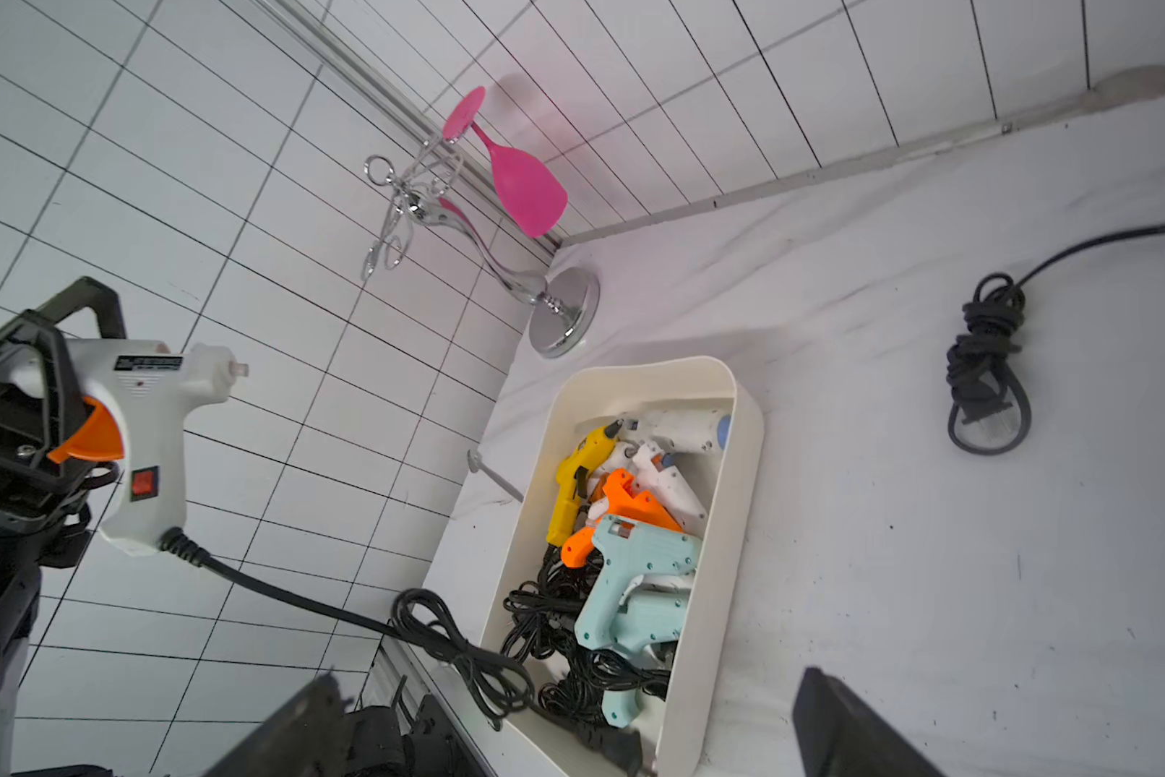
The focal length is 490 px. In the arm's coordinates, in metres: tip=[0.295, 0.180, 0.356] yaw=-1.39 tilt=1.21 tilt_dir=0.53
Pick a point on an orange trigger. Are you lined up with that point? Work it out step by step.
Orange trigger: at (92, 436)
Where the gripper would land if lowered straight down: (951, 767)
Offset right in the picture ≈ -0.258 m
Offset up in the picture ≈ 0.125 m
Picture right, in the arm's axes = (cos(yaw), sin(yaw)) = (cos(-1.39), sin(-1.39)) = (0.180, -0.984)
Picture up, in the arm's axes = (-sin(yaw), cos(yaw)) = (0.984, 0.180)
Move = offset right * picture right + offset up * picture up = -0.258 * (0.180, -0.984) + 0.125 * (0.984, 0.180) = (0.077, 0.276) m
New position = tip + move = (0.295, 0.180) + (0.077, 0.276) = (0.372, 0.456) m
Distance to move = sqrt(0.077^2 + 0.276^2) = 0.287 m
Lined up (within 0.02 m)? 0.287 >= 0.02, so no
